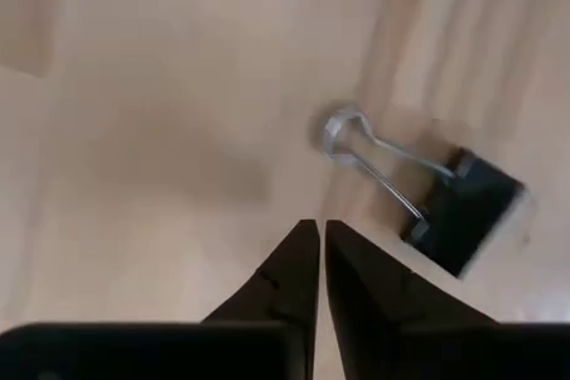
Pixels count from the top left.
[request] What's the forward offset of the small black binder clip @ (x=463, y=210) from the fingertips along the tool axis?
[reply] 0.8 centimetres.
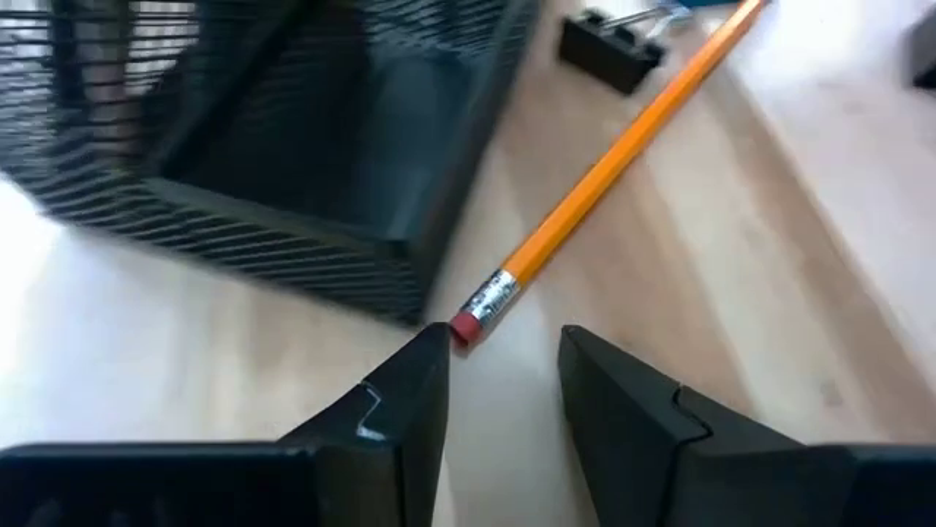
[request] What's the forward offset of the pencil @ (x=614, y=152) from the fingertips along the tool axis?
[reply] 3.8 centimetres.
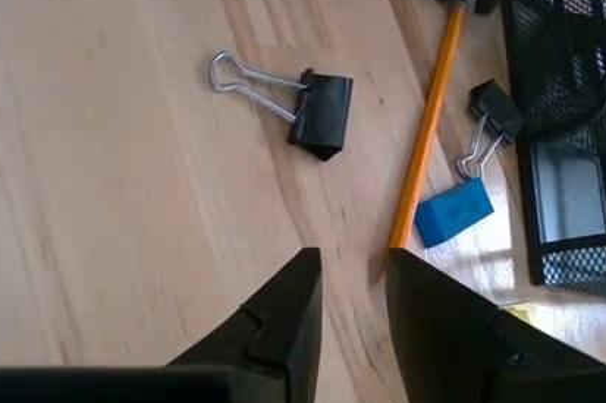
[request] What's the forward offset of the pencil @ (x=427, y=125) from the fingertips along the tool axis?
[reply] 13.0 centimetres.
